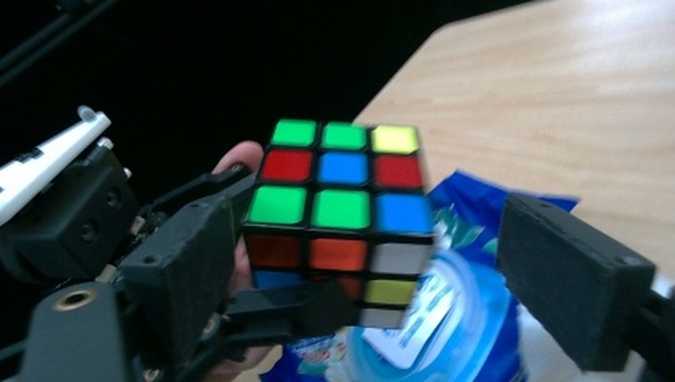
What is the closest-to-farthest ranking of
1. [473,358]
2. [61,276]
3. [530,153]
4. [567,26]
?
[61,276], [473,358], [530,153], [567,26]

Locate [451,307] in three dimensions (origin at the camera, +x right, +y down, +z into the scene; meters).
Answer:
(0.066, 0.068, 0.200)

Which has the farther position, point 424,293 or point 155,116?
point 155,116

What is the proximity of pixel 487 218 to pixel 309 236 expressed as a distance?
179mm

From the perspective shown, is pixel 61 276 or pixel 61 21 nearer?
pixel 61 276

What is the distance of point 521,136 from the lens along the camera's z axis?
30.4 centimetres

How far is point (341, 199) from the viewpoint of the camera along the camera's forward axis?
0.105 metres

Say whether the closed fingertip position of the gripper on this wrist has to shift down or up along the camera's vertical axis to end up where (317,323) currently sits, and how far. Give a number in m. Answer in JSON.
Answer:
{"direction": "down", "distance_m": 0.036}

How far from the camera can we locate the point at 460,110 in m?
0.385

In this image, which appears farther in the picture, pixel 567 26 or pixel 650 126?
pixel 567 26

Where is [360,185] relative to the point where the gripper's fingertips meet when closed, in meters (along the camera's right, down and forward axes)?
(-0.001, -0.008, -0.002)

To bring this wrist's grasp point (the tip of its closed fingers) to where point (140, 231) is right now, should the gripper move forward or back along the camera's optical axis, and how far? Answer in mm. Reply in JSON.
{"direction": "forward", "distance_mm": 58}

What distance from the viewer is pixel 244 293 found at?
117mm

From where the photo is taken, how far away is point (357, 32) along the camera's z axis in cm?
116.4

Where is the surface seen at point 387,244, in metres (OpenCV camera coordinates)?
(0.015, 0.015, 0.099)

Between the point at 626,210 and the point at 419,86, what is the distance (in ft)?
1.041

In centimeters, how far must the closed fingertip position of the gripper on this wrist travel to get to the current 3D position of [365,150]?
2.4

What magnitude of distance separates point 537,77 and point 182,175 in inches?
36.43

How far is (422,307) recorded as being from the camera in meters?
0.207

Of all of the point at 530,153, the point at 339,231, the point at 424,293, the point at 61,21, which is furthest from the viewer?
the point at 61,21

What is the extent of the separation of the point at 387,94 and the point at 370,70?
745 mm

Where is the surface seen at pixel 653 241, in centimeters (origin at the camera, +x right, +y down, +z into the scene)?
(17.6, 2.8, 19.1)

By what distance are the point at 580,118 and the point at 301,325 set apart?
287 mm

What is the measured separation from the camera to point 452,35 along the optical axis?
53.2 cm

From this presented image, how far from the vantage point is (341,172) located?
11.4cm

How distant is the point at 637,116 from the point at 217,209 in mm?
304

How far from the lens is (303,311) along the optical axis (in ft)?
0.343
